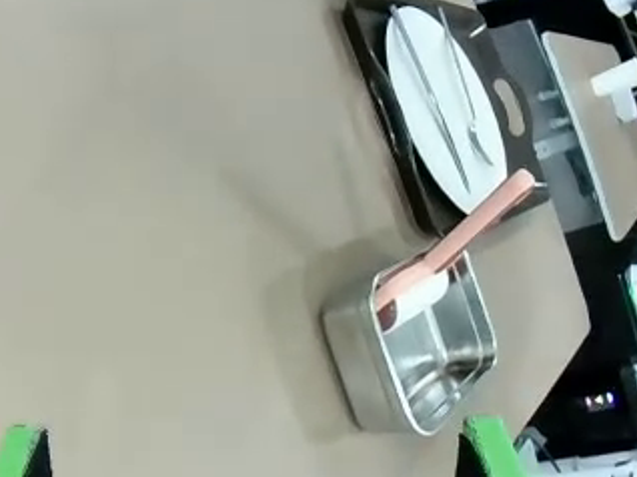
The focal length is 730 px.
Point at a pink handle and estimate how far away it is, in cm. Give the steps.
Location: (501, 201)
Edges: (375, 308), (534, 176)
Apparent size = √((534 − 375)² + (308 − 176)²) = 207 px
Physical size ≈ 15.2 cm
Depth = focal length × physical size / apparent size = 730 × 15.2 / 207 = 53.6 cm
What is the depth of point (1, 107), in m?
0.389
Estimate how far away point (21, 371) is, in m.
0.354
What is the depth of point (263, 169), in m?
0.546
